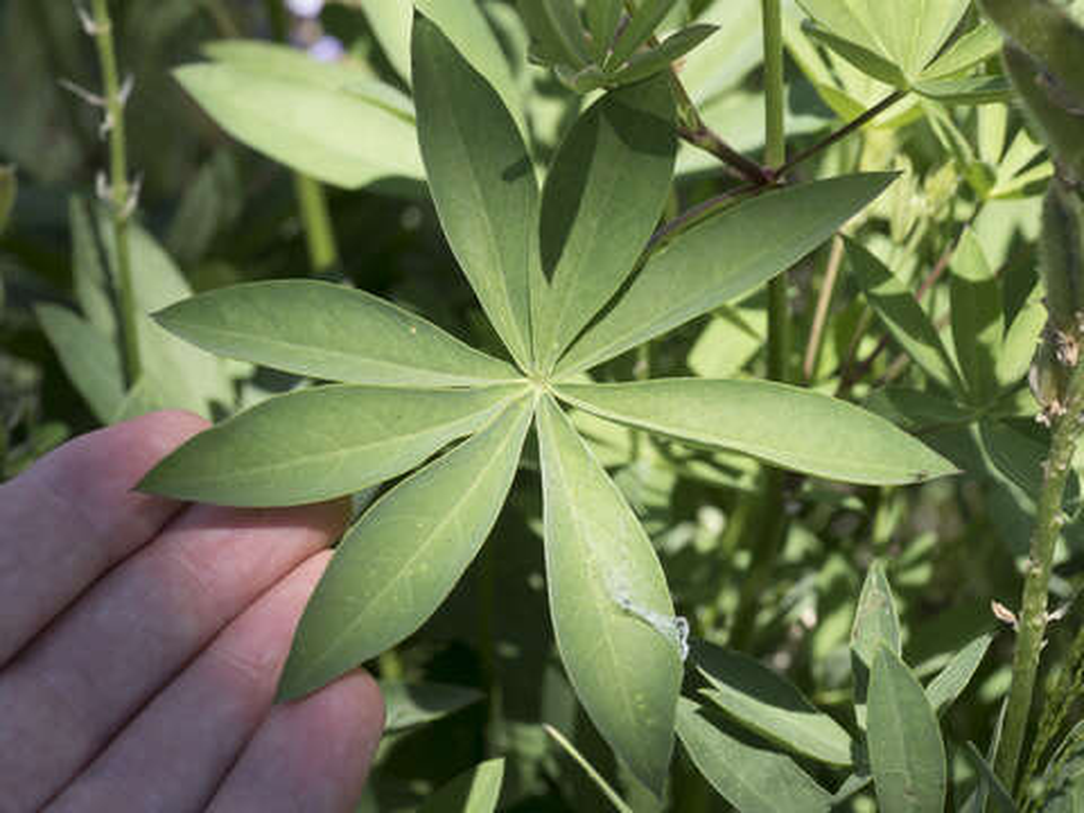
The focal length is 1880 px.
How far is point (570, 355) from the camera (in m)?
0.259
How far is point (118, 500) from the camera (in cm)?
28.9
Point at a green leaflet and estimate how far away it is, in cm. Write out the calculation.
Position in the image: (606, 601)
Edge pixels: (547, 398), (660, 791)
Span in the image = √((660 - 547)² + (791 - 398)²) = 409 px
Physical span ≈ 5.2 cm
Distance = focal length × physical span / span in the image = 1880 × 5.2 / 409 = 23.9 cm
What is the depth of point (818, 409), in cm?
24.5
